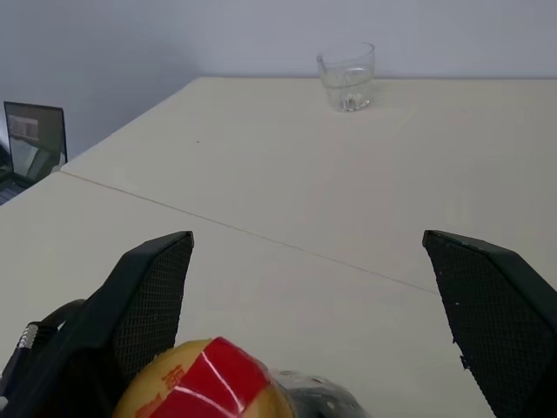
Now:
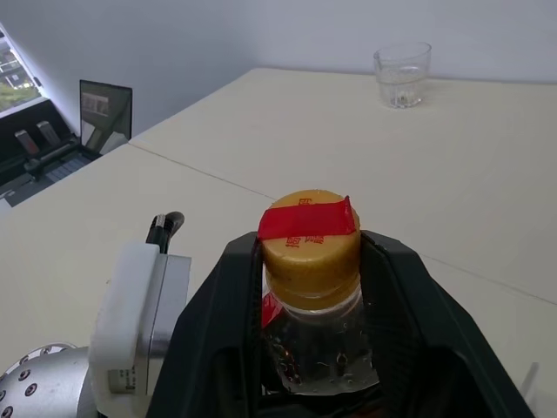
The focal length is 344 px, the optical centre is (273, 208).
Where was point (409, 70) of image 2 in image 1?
[354, 71]
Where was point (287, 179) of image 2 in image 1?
[234, 201]
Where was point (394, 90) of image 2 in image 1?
[341, 93]
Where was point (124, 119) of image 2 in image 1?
[58, 142]
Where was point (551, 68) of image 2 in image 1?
[493, 62]
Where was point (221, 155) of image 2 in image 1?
[162, 177]
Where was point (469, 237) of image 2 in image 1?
hidden
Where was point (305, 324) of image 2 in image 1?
moved
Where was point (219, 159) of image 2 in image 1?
[160, 183]
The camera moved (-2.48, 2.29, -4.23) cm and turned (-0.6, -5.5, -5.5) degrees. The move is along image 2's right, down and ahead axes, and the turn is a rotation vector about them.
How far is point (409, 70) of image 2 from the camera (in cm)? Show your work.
In image 1: (354, 71)
Lens distortion: small
With the camera's turn undone = (354, 71) rotated by (0.6, 5.5, 5.5) degrees = (404, 73)
Shift in x = 404 - 409 = -5 px, too small to triangulate
Depth by eye ≈ 50.7 cm
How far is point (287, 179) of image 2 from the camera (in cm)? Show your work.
In image 1: (234, 201)
Lens distortion: small
With the camera's turn undone = (234, 201) rotated by (0.6, 5.5, 5.5) degrees = (268, 195)
Shift in x = 268 - 287 = -19 px
Pixels from centre = 268 - 273 = -5 px
Depth = (focal length * move right - pixels from centre * move ahead) / shift = (344 * (-2.48) - (-5) * (-4.23)) / (-19) = (-853.12 - 21.15) / (-19) = -874.27 / (-19) = 46.0 cm
